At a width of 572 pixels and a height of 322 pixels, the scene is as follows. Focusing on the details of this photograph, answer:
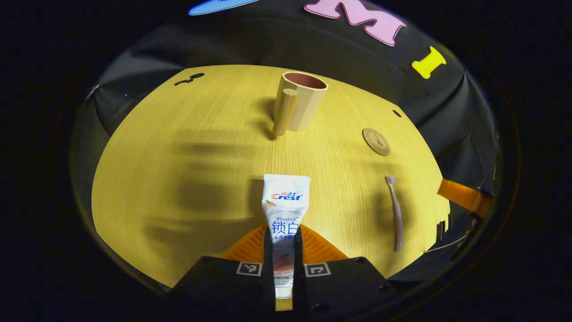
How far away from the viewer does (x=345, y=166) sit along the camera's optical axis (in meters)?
0.241

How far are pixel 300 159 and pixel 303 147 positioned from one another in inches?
1.17

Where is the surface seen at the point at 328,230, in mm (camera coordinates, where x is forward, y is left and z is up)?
(176, -60, -102)

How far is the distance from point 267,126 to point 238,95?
0.447 ft

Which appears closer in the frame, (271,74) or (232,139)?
(232,139)

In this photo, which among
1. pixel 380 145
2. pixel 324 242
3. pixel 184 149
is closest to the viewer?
pixel 324 242

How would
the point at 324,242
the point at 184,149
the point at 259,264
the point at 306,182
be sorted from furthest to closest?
the point at 184,149
the point at 306,182
the point at 324,242
the point at 259,264

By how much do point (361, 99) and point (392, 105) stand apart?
27.5 centimetres

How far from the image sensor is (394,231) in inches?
7.50

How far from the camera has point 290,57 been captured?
0.371 meters

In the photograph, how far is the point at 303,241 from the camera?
105 millimetres

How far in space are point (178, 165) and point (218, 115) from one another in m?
0.131

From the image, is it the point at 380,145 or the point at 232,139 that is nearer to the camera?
the point at 232,139

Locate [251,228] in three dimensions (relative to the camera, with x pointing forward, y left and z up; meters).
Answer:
(0.158, 0.043, -0.087)

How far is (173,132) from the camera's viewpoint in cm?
19.8

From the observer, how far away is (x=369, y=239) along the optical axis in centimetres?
17.6

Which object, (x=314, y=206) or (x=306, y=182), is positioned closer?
(x=306, y=182)

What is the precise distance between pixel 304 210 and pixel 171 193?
0.587ft

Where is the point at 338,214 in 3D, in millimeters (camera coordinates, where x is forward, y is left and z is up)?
(191, -78, -82)

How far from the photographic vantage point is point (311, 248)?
9.4 centimetres

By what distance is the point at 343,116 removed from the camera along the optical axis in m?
0.325

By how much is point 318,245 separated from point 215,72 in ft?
1.826

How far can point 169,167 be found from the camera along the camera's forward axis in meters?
0.167
